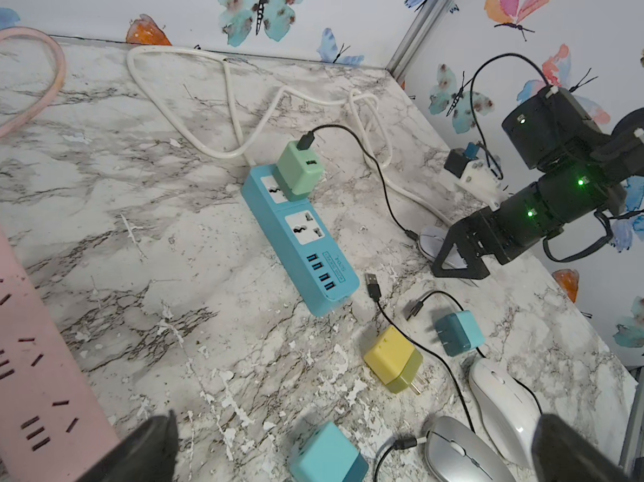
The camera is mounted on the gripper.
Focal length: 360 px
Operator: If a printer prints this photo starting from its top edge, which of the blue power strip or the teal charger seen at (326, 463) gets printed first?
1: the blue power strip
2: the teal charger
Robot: 1
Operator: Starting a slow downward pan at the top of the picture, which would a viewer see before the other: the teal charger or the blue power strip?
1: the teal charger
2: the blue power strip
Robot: 2
